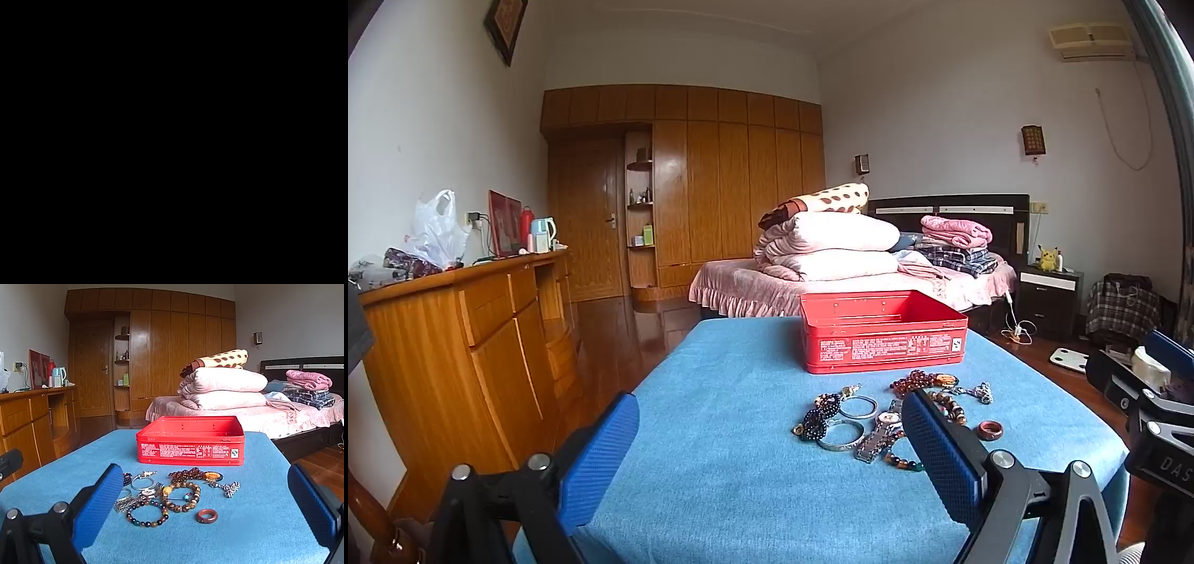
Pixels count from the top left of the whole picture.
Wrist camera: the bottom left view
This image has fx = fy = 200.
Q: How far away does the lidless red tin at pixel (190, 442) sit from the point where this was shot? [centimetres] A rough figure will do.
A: 43 cm from the camera.
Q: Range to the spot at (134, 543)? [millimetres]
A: Roughly 215 mm from the viewpoint.
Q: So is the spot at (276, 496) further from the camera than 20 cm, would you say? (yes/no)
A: yes
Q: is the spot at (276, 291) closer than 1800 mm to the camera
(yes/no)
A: no
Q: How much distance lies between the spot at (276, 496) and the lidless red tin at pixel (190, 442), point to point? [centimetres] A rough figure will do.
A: Around 21 cm, point to point.
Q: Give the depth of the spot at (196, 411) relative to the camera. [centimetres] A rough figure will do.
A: 140 cm.
